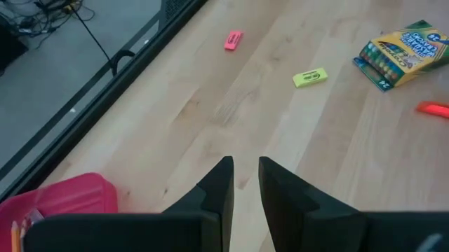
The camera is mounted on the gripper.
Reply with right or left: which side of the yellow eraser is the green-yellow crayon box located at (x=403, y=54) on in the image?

Right

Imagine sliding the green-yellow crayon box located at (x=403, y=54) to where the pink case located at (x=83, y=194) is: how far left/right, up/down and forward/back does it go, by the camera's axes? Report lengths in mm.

Left by 434 millimetres, down by 190 millimetres, back by 28 millimetres

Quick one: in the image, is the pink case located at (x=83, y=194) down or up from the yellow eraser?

Down

